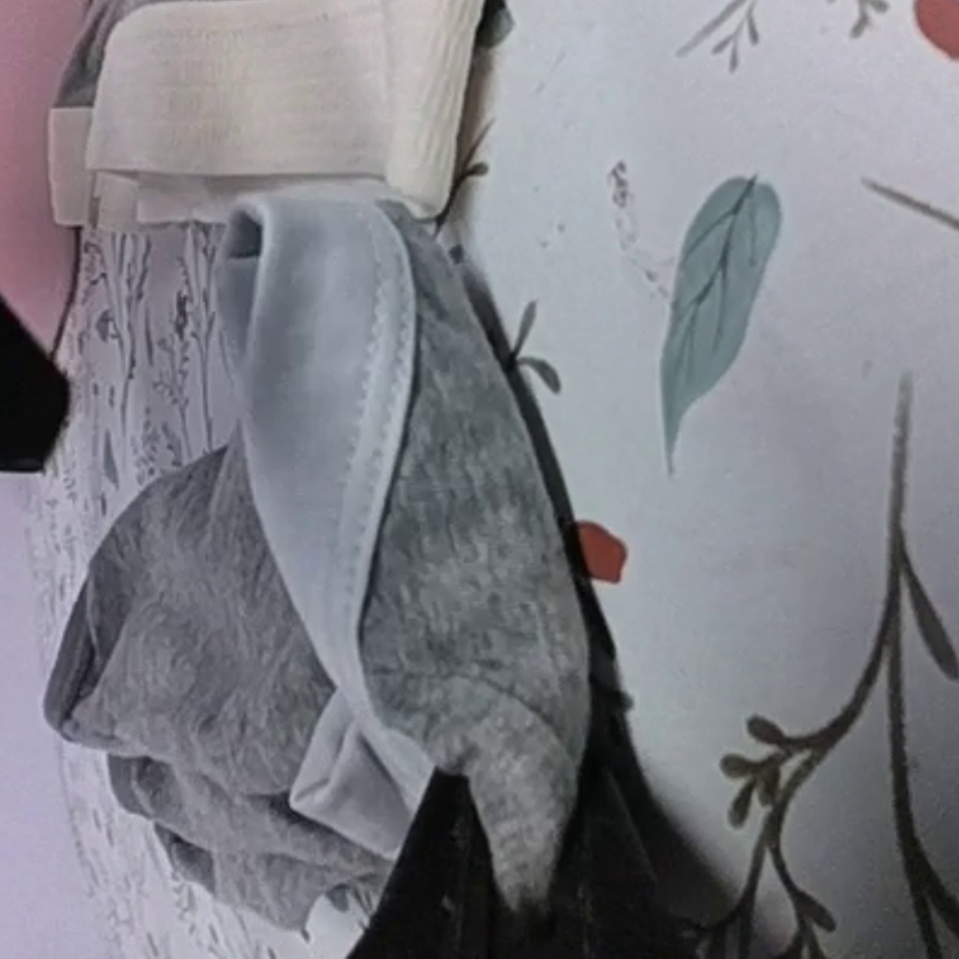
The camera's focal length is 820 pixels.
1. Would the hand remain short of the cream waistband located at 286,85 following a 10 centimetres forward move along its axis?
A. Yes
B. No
B.
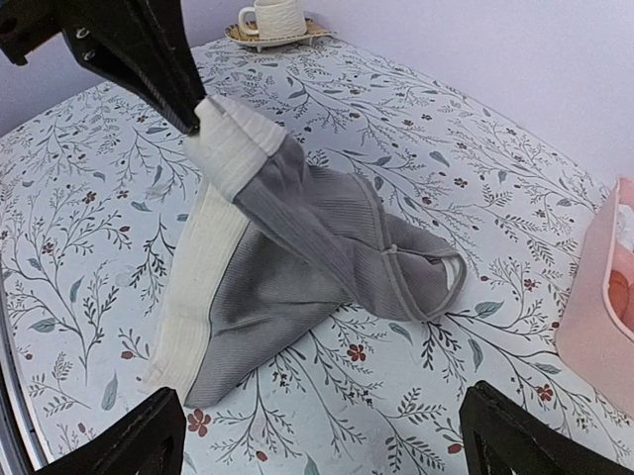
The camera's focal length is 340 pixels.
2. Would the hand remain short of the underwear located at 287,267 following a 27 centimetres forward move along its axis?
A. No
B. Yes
A.
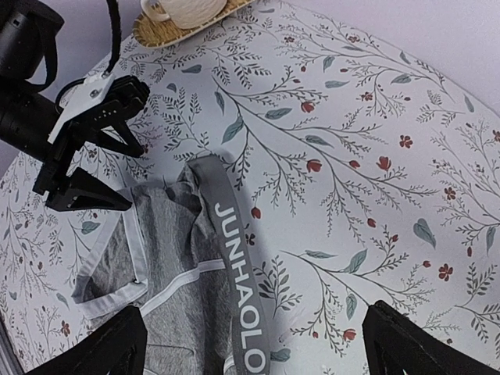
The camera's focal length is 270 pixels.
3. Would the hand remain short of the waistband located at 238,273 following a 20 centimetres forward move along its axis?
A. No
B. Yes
A.
